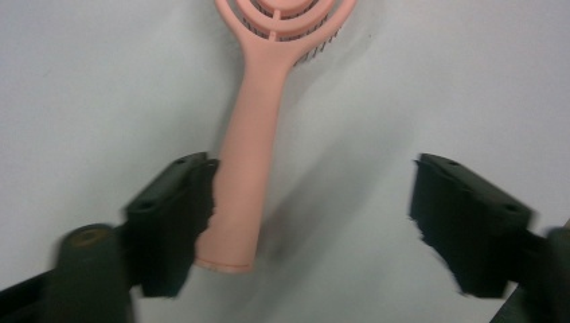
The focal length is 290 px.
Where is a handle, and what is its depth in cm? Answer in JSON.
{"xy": [226, 245], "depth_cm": 11.0}
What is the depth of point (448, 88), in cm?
16.3
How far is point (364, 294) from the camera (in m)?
0.158
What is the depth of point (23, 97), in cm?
16.6
